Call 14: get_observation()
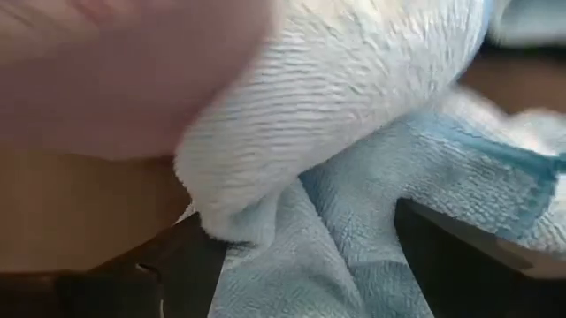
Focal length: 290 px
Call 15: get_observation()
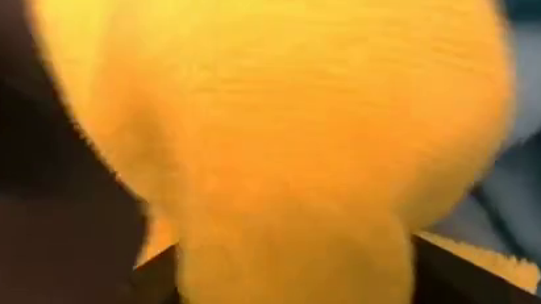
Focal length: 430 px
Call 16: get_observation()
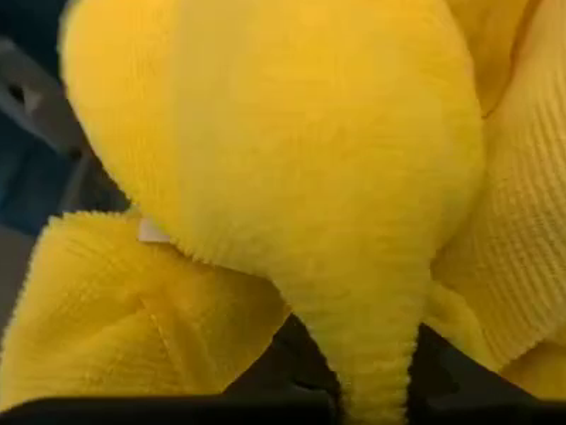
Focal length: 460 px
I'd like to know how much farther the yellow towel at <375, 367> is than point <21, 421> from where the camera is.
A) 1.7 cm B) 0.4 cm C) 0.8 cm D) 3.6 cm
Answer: D
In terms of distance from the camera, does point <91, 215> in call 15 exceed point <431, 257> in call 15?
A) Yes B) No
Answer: A
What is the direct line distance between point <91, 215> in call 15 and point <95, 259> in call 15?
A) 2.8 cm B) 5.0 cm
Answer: A
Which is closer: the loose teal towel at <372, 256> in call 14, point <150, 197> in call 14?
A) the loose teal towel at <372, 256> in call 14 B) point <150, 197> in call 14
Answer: A
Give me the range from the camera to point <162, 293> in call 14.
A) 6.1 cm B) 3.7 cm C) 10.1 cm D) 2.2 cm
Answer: A
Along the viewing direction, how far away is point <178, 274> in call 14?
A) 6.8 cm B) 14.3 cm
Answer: A
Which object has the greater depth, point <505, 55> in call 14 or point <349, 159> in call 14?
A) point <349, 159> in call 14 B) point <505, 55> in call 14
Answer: B
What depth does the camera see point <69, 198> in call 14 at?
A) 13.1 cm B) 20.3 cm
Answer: A
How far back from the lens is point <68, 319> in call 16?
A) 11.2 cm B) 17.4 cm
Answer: A
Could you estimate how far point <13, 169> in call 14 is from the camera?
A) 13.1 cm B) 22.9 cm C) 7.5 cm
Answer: A
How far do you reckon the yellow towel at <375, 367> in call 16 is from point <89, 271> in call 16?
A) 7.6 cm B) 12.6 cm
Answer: A
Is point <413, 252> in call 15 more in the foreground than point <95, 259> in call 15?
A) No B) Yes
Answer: B
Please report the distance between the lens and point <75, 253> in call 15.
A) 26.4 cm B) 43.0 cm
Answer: A
